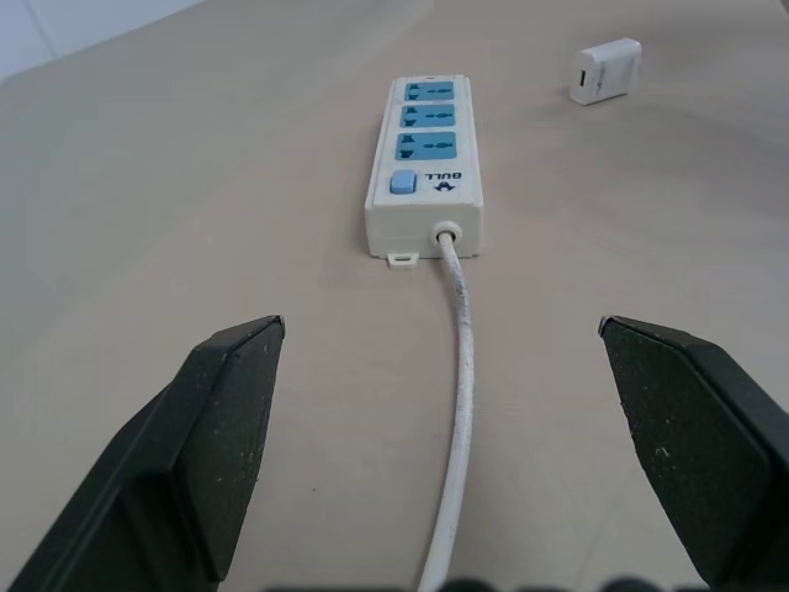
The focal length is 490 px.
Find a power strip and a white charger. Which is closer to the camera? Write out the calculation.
Power strip: at (425, 185), depth ≈ 23.7 cm
White charger: at (604, 68), depth ≈ 35.3 cm
Compare the depths: 23.7 < 35.3
Answer: power strip
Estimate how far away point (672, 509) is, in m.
0.077
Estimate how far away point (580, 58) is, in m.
0.356
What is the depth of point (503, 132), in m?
0.353
